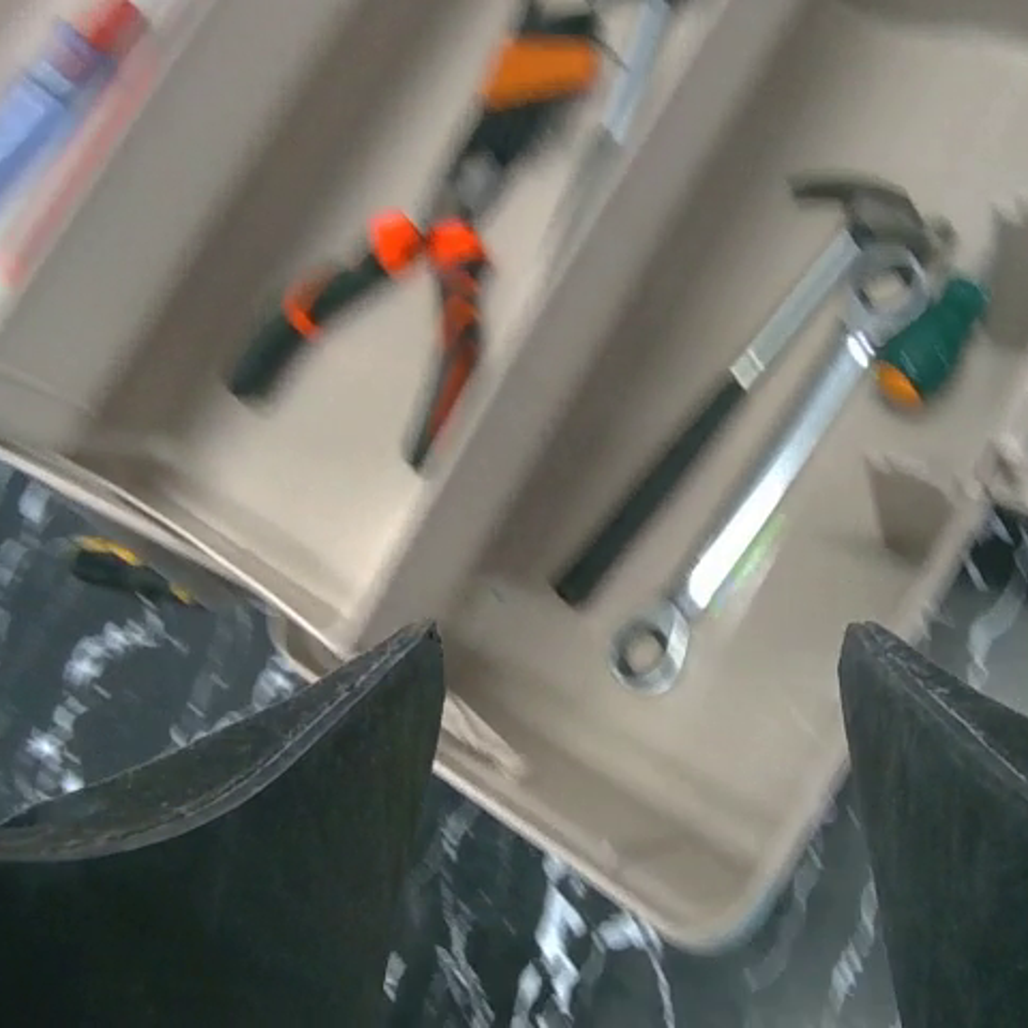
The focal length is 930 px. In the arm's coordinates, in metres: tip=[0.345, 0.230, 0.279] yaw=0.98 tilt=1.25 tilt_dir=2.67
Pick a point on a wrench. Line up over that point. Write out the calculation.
Wrench: pixel (652, 641)
Where the gripper would land: (838, 774)
Error right in the image ≈ -0.077 m
Error up in the image ≈ 0.061 m
Image right, in the arm's axes = (cos(yaw), sin(yaw)) = (cos(0.98), sin(0.98)) = (0.557, 0.830)
Image up, in the arm's axes = (-sin(yaw), cos(yaw)) = (-0.830, 0.557)
Move = error right * image right + error up * image up = -0.077 * (0.557, 0.830) + 0.061 * (-0.830, 0.557) = (-0.094, -0.030) m
Goal = tip + move = (0.345, 0.230) + (-0.094, -0.030) = (0.251, 0.200) m
Distance to move = sqrt((-0.094)^2 + (-0.030)^2) = 0.099 m
Lined up to begin with (within 0.02 m)? 0.099 >= 0.02, so no
